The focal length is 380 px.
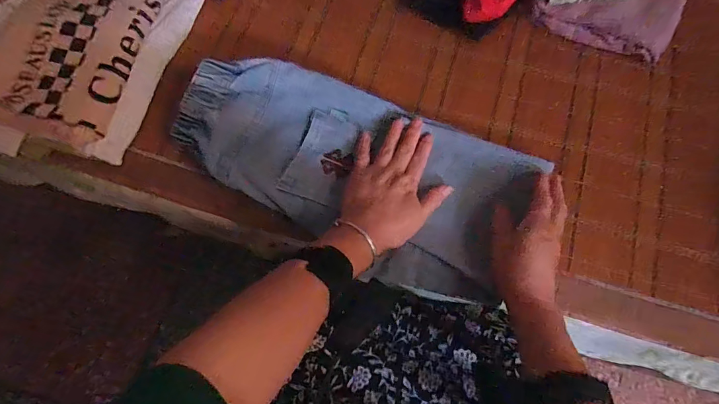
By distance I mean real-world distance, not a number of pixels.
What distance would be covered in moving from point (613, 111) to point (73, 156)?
0.720 metres

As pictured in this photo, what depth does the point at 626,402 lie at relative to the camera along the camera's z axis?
78.3 centimetres

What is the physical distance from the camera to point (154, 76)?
1.723 ft

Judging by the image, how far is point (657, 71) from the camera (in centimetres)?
54.1

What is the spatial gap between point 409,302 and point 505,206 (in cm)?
16.3

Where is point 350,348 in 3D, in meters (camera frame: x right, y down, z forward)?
(-0.010, 0.168, 0.440)

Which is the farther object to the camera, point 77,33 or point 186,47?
point 186,47

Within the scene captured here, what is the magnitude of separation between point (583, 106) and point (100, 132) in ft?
2.097

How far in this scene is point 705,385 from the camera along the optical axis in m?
0.499

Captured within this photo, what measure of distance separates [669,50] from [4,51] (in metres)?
0.909

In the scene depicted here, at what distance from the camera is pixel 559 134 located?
524 mm

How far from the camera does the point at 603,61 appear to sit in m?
0.548

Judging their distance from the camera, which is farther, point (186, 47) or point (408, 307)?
point (186, 47)

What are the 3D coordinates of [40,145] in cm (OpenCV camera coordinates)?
(-40.3, -7.1, 48.3)

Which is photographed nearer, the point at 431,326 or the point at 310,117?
the point at 431,326

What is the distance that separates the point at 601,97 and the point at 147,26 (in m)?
0.632

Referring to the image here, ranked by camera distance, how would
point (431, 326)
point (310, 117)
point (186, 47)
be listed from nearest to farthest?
point (431, 326) < point (310, 117) < point (186, 47)

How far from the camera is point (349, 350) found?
0.439 m

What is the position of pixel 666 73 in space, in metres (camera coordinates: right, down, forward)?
(0.433, -0.181, 0.540)

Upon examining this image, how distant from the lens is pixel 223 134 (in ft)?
1.528

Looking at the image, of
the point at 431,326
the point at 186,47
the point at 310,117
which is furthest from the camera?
the point at 186,47

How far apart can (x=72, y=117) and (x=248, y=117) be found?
20.1 centimetres

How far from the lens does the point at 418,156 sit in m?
0.478
